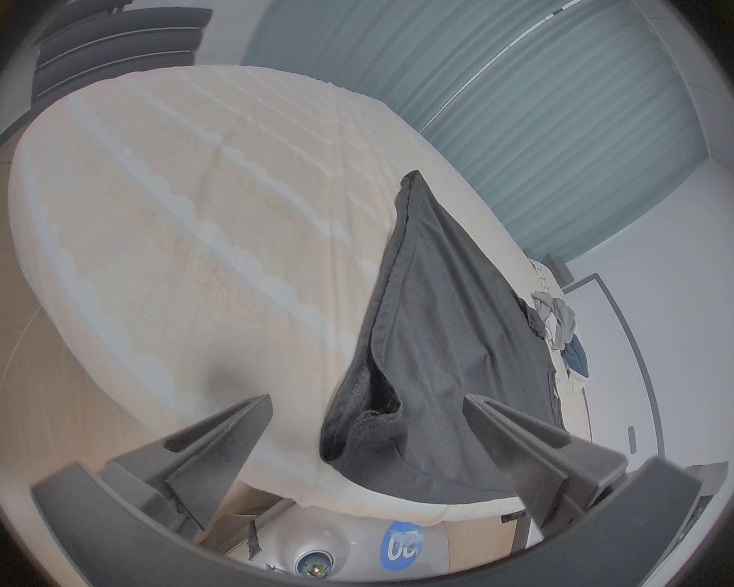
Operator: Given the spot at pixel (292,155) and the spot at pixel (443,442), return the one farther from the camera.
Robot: the spot at pixel (292,155)
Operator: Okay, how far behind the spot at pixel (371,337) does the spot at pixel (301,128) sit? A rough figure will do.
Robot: 10 cm
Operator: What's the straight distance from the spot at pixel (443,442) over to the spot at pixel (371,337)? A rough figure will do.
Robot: 10 cm
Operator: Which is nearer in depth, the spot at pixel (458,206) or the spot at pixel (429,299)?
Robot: the spot at pixel (429,299)
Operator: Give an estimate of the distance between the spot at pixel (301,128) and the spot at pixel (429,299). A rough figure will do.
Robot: 28 cm
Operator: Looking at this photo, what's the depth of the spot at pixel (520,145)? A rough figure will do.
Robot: 106 cm
